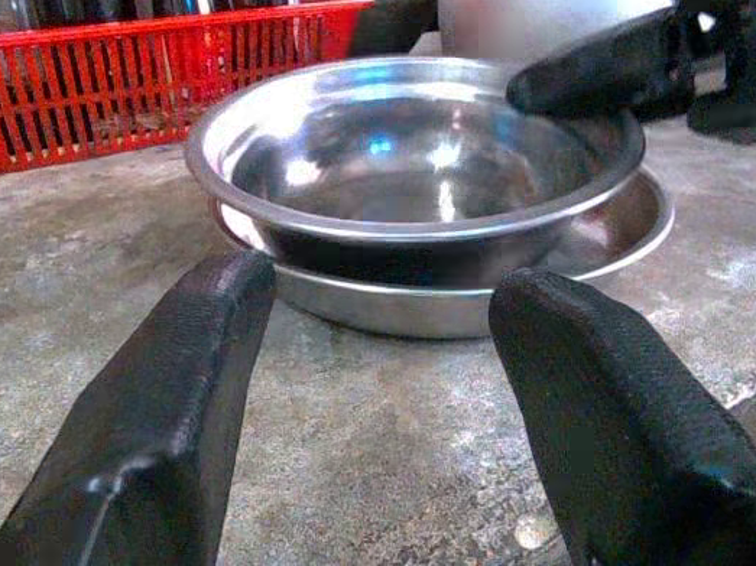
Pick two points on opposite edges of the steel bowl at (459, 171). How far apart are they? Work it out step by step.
Actual span ≈ 14.6 cm
Endpoints: (191, 171), (635, 171)
Span in the image = 635 - 191 = 444 px
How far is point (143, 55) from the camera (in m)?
0.38
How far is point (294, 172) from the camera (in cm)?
26.7
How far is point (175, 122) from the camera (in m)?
0.42
